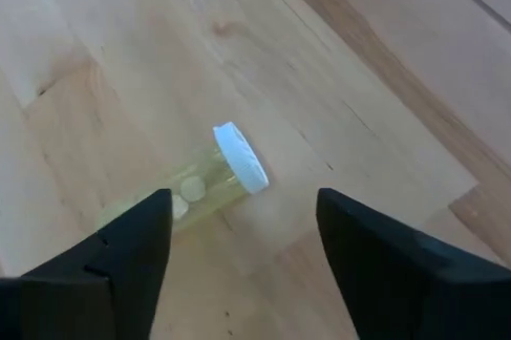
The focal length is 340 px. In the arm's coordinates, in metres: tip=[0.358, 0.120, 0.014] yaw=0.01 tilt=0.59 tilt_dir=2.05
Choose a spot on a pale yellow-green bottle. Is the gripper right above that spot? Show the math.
Pale yellow-green bottle: at (224, 176)
Spot straight below the gripper: (264, 204)
Offset right in the image ≈ -0.016 m
Offset up in the image ≈ 0.010 m
Image right, in the arm's axes = (cos(yaw), sin(yaw)) = (cos(0.01), sin(0.01)) = (1.000, 0.010)
Image up, in the arm's axes = (-sin(yaw), cos(yaw)) = (-0.010, 1.000)
Move = offset right × image right + offset up × image up = -0.016 × (1.000, 0.010) + 0.010 × (-0.010, 1.000) = (-0.016, 0.010) m
Goal = tip + move = (0.358, 0.120) + (-0.016, 0.010) = (0.342, 0.130) m
Distance to move = √((-0.016)² + 0.010²) = 0.019 m
Lined up (within 0.02 m)? 0.019 < 0.02, so yes
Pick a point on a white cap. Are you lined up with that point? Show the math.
White cap: at (233, 144)
Spot straight below the gripper: (264, 204)
Offset right in the image ≈ -0.008 m
Offset up in the image ≈ 0.021 m
Image right, in the arm's axes = (cos(yaw), sin(yaw)) = (cos(0.01), sin(0.01)) = (1.000, 0.010)
Image up, in the arm's axes = (-sin(yaw), cos(yaw)) = (-0.010, 1.000)
Move = offset right × image right + offset up × image up = -0.008 × (1.000, 0.010) + 0.021 × (-0.010, 1.000) = (-0.008, 0.021) m
Goal = tip + move = (0.358, 0.120) + (-0.008, 0.021) = (0.350, 0.141) m
Distance to move = √((-0.008)² + 0.021²) = 0.022 m
Lined up (within 0.02 m)? 0.022 ≥ 0.02, so no
